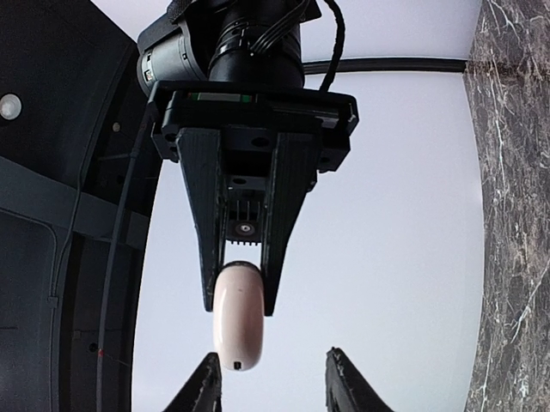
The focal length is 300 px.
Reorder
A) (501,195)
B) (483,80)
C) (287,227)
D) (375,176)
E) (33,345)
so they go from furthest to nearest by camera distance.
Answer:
1. (33,345)
2. (375,176)
3. (483,80)
4. (501,195)
5. (287,227)

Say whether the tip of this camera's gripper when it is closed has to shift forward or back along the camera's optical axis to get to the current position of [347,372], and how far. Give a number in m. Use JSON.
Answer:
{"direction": "back", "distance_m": 0.019}

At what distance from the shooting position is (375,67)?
75.9 cm

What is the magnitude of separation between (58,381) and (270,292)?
3045 mm

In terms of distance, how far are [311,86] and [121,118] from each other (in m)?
2.44

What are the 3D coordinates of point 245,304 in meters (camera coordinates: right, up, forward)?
(-0.008, -0.036, 0.105)

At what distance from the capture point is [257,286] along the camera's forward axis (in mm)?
110

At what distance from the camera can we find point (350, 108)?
0.13 metres

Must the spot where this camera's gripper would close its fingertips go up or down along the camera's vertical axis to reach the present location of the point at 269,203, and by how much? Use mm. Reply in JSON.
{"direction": "up", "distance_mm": 55}

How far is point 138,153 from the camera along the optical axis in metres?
2.64

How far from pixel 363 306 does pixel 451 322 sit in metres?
0.22

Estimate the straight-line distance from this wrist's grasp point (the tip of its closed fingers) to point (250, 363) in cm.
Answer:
1.5

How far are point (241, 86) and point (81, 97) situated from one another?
2.84 m

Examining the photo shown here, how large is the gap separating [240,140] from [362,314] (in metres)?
0.61

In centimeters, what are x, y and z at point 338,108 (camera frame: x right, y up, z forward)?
(3.3, 4.7, 13.2)

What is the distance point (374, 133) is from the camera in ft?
2.38

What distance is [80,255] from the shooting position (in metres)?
2.26

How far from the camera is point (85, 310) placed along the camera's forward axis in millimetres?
2267

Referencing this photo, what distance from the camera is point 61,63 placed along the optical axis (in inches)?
76.98

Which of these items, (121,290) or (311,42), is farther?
(121,290)

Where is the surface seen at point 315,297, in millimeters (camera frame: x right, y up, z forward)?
(115, -215, 676)

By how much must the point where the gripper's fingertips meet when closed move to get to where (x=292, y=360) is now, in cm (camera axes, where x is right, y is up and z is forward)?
(5.8, -32.0, 55.8)

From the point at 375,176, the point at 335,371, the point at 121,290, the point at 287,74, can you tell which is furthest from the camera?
the point at 121,290

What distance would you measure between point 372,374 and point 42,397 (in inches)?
112.71

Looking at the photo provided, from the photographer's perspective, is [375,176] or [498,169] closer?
[498,169]

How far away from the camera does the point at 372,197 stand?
2.254 feet

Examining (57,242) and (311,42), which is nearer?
(311,42)
